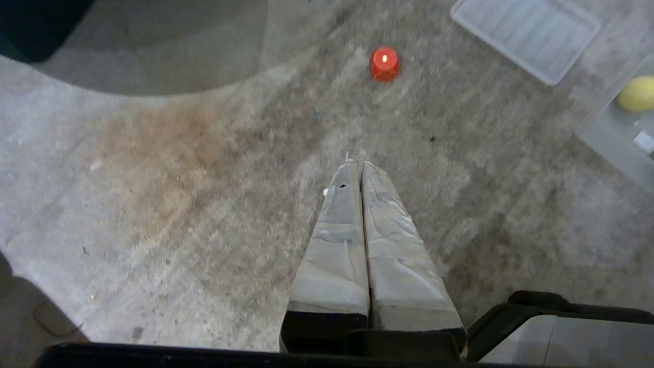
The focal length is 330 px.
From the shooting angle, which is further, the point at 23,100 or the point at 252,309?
the point at 23,100

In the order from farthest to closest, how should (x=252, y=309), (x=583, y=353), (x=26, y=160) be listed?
(x=26, y=160) → (x=252, y=309) → (x=583, y=353)

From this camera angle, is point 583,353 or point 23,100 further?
point 23,100

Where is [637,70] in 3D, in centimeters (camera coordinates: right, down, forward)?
(64.3, -24.9, 67.9)

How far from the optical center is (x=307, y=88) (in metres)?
0.689

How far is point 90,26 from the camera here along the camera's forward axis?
0.723 metres

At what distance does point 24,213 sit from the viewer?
2.150 feet

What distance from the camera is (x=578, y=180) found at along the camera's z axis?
648 mm

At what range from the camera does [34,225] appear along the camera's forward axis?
0.651 meters

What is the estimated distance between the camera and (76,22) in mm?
718

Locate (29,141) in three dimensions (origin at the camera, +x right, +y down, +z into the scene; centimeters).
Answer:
(-62.2, -10.2, 68.1)

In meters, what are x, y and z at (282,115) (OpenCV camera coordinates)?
(-0.094, -0.154, 0.680)

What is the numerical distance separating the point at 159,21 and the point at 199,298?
0.601 meters

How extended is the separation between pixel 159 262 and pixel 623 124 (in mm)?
967

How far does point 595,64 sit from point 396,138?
45.5 centimetres

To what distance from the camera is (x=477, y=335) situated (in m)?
0.412

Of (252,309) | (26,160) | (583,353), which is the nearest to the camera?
(583,353)

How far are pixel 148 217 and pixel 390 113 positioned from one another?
52.9cm

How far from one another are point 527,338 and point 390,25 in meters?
0.632

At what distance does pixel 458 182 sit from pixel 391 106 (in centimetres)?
20.4

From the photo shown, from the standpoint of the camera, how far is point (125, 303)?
623 mm

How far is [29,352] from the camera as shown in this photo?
61.0 cm
